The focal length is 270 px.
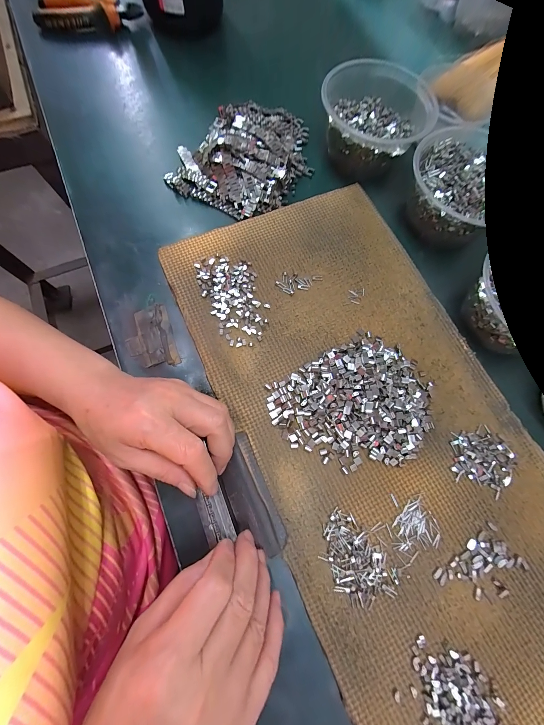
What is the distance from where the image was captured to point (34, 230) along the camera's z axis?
47.03 inches

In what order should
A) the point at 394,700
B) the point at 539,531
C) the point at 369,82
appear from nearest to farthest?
1. the point at 394,700
2. the point at 539,531
3. the point at 369,82

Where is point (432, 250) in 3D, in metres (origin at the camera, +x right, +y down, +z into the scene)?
(0.199, -0.139, 0.337)

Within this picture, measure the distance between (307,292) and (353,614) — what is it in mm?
292

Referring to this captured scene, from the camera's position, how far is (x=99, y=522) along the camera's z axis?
0.217 meters

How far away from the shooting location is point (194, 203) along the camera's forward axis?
0.332 meters

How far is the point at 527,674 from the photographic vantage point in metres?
0.213

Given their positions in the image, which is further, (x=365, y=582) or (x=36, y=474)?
(x=365, y=582)

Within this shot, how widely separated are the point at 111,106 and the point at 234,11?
10.73 inches

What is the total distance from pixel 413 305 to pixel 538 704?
0.343m

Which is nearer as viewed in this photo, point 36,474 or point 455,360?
point 36,474

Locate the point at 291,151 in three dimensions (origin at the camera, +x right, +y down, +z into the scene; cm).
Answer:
(2.4, -26.4, 33.9)

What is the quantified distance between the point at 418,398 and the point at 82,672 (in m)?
0.342

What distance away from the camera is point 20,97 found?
14.50 inches

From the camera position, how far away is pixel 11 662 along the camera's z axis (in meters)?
0.127

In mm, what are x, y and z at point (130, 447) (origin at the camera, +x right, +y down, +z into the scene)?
(-103, 62, 198)

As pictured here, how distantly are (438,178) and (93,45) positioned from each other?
0.545 m

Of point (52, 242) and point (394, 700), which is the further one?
point (52, 242)

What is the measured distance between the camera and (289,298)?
0.295 metres

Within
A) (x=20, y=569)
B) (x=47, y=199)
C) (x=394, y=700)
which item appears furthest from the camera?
(x=47, y=199)

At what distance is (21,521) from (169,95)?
1.782 feet

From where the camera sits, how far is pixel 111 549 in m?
0.225

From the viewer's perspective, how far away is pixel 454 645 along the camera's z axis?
215mm
